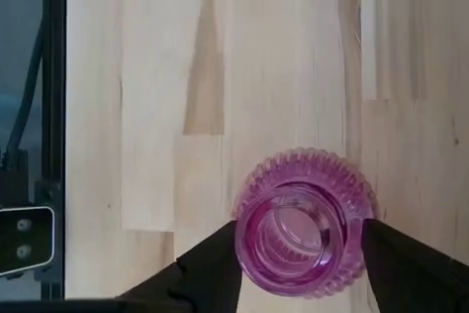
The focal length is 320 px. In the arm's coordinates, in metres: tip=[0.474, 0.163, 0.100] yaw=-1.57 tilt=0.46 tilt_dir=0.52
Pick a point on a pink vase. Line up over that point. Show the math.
Pink vase: at (305, 201)
Spot straight below the gripper: (312, 231)
Error right in the picture ≈ -0.003 m
Error up in the picture ≈ 0.010 m
Picture right, in the arm's axes = (cos(yaw), sin(yaw)) = (cos(-1.57), sin(-1.57)) = (0.001, -1.000)
Picture up, in the arm's axes = (-sin(yaw), cos(yaw)) = (1.000, 0.001)
Move = error right · picture right + error up · picture up = -0.003 · (0.001, -1.000) + 0.010 · (1.000, 0.001) = (0.010, 0.003) m
New position = tip + move = (0.474, 0.163) + (0.010, 0.003) = (0.484, 0.166) m
Distance to move = √(0.010² + 0.003²) = 0.010 m
Lined up to begin with (within 0.02 m)? 0.010 < 0.02, so yes
